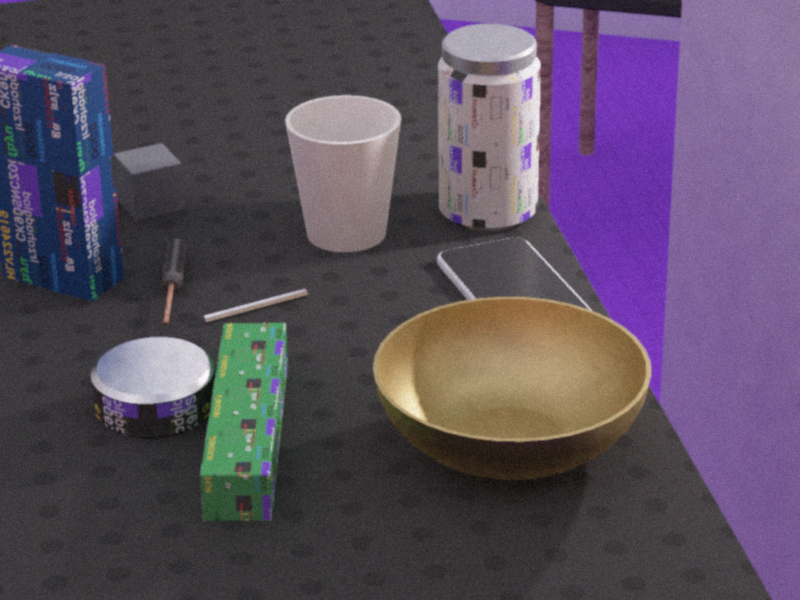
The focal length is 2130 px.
the box at x=57, y=174 / the can at x=153, y=387 distance: 0.22 m
the box at x=57, y=174 distance from viewpoint: 1.58 m
the can at x=153, y=387 depth estimate: 1.44 m
distance from camera to the screwdriver at x=173, y=271: 1.63 m
farther of the cup at x=344, y=170 and the spot at pixel x=549, y=33: The spot at pixel x=549, y=33
